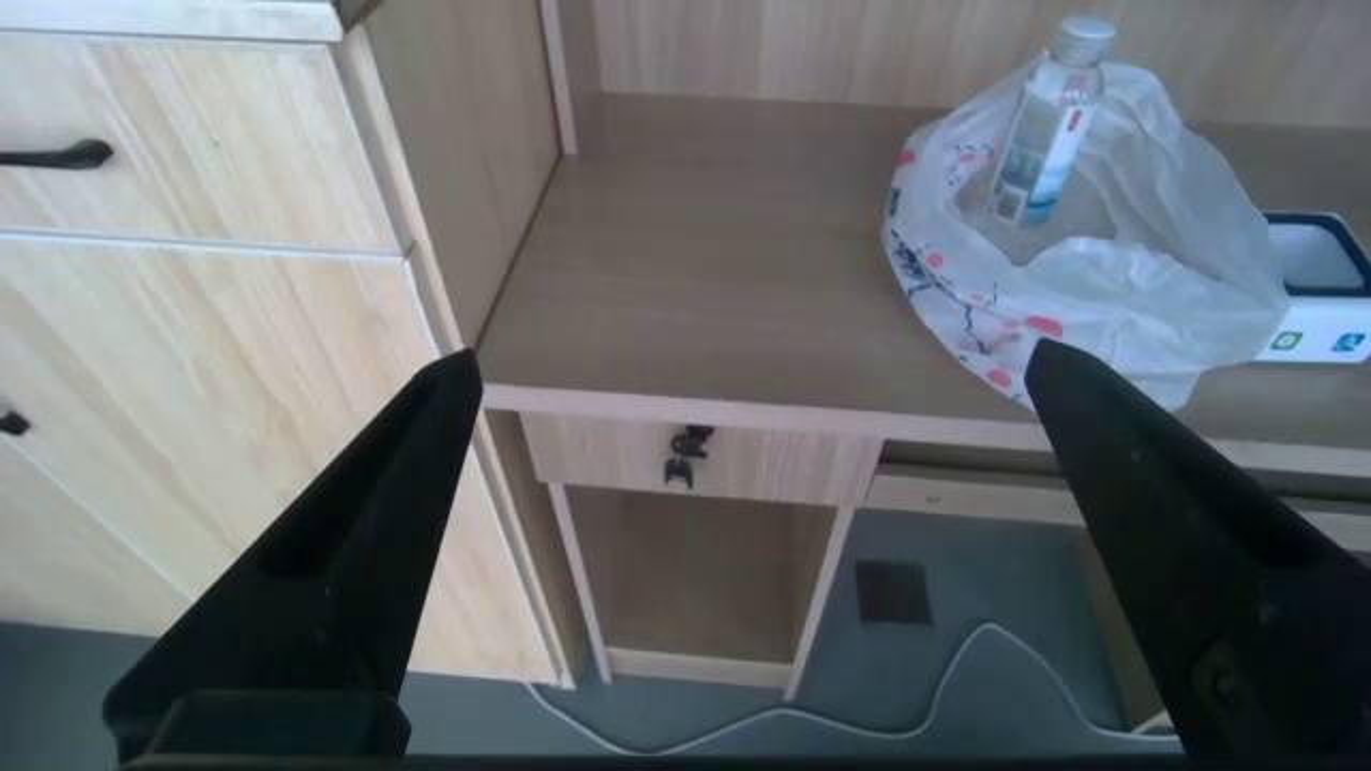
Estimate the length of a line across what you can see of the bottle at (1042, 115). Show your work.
Actual size ~ 5.2 cm
Edge pixels: (1020, 106), (1085, 133)
Size in pixels = sqrt((1085 - 1020)**2 + (133 - 106)**2) = 70 px
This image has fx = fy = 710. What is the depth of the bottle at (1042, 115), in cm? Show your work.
Distance from the camera = focal length * actual size / size in pixels = 710 * 5.2 / 70 = 52.7 cm
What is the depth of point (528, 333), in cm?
55.2
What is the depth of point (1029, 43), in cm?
72.2
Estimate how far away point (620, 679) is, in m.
1.044
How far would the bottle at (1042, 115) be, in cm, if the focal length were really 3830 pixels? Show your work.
Distance from the camera = focal length * actual size / size in pixels = 3830 * 5.2 / 70 = 284.5 cm
